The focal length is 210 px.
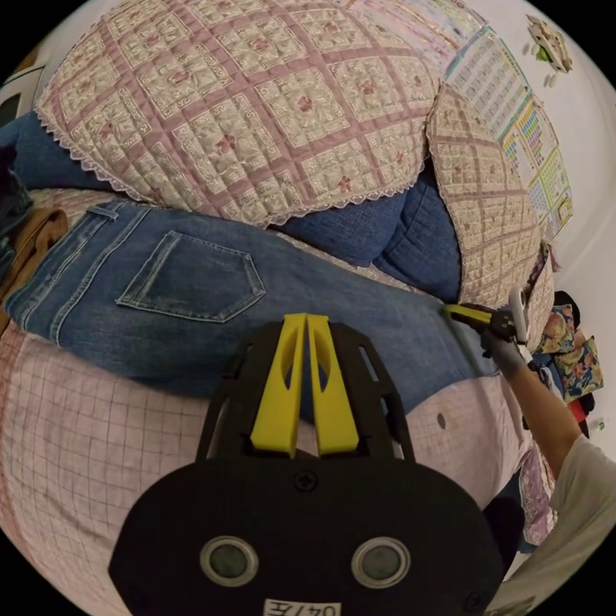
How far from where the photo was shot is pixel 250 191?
1.323 feet

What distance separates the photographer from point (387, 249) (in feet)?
2.215

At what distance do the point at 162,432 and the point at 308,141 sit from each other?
0.543 metres

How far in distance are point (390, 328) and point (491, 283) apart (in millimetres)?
690

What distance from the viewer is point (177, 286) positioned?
28.9 cm

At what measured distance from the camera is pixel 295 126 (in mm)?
348

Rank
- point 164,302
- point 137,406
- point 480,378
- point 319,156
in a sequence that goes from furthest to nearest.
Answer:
point 480,378 → point 319,156 → point 164,302 → point 137,406

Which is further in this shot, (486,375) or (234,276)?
(486,375)

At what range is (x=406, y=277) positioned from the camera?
725mm

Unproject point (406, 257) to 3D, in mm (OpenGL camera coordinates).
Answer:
(334, 172, -675)

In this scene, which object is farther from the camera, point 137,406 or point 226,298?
point 226,298

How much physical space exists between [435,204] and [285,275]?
556 millimetres

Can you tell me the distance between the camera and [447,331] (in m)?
0.672

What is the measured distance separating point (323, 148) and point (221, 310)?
0.388 metres

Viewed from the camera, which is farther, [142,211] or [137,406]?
[142,211]

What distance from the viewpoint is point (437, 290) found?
76.3 cm

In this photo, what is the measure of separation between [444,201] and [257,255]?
2.027 ft

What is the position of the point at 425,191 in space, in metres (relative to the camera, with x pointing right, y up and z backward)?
(0.375, 0.376, -0.576)

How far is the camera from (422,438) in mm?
341

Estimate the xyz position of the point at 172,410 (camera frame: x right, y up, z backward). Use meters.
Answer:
(-0.156, -0.116, -0.201)

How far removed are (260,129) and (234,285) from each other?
1.036ft

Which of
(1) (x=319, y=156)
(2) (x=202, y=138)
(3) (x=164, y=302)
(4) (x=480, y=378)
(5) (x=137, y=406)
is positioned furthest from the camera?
(4) (x=480, y=378)

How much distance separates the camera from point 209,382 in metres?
0.231
